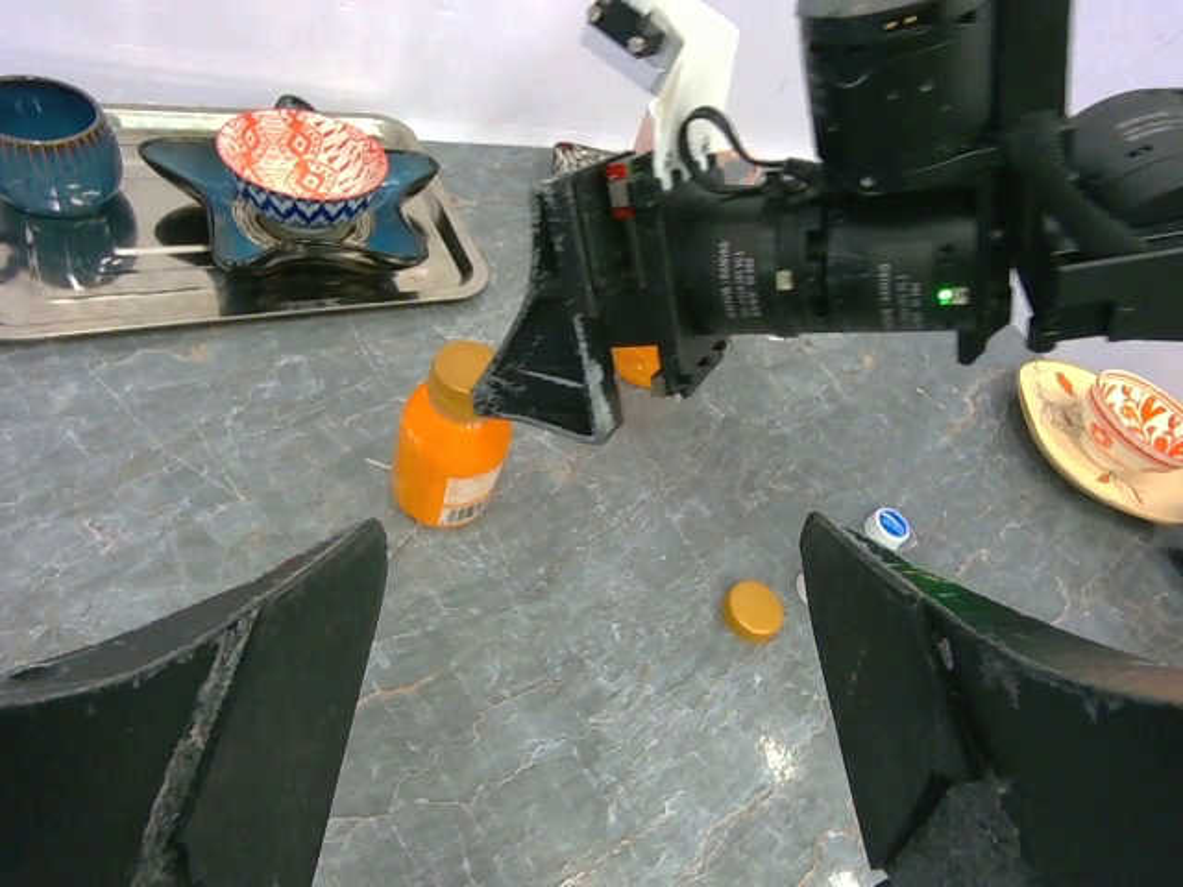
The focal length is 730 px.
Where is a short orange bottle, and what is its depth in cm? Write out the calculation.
Location: (450, 451)
Edges: (401, 422), (509, 446)
Apparent size = sqrt((509 - 401)^2 + (446 - 422)^2) = 111 px
Physical size ≈ 6.1 cm
Distance = focal length * physical size / apparent size = 730 * 6.1 / 111 = 40.1 cm
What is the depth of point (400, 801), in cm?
35.1
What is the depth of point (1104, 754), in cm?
6.1
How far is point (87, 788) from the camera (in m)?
0.062
